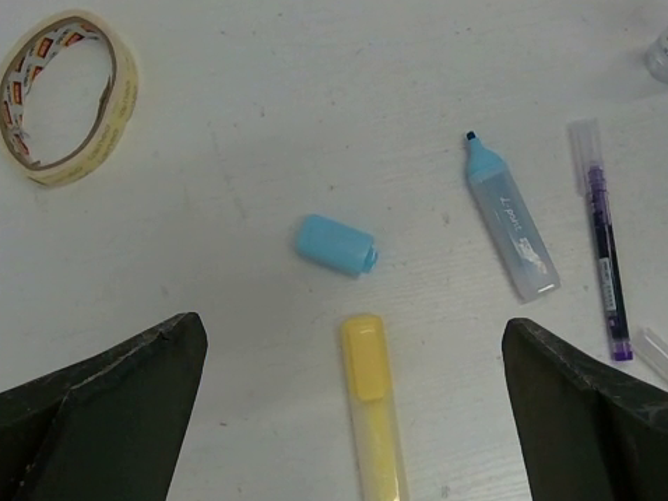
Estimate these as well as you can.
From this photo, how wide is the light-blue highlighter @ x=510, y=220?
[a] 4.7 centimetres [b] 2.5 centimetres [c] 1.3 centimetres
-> [b]
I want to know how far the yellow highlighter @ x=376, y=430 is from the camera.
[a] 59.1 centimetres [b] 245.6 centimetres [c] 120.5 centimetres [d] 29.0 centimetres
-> [d]
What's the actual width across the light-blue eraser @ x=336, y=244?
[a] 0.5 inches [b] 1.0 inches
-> [b]
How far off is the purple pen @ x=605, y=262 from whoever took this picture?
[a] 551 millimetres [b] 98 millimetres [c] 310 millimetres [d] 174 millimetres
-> [c]
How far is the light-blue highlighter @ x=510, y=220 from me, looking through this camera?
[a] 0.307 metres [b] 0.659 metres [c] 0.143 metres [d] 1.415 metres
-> [a]
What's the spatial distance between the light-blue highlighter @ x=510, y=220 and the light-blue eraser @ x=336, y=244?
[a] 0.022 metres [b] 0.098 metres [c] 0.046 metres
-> [b]
